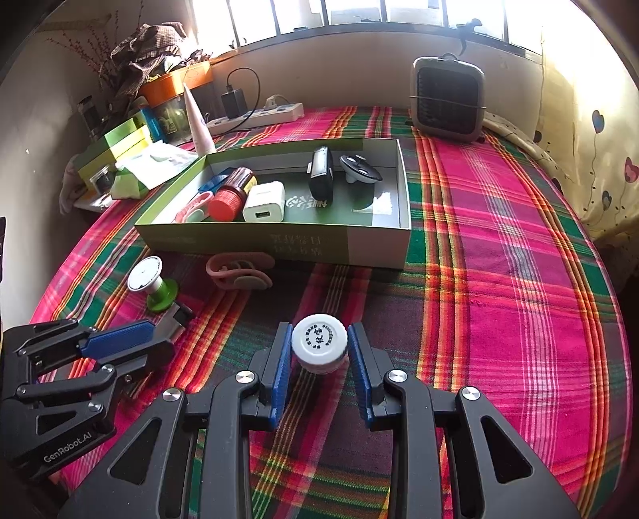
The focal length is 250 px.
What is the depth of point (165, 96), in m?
0.45
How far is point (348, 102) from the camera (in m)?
0.50
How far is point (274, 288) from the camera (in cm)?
16.5
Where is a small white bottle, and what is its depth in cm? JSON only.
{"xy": [320, 346], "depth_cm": 11.0}
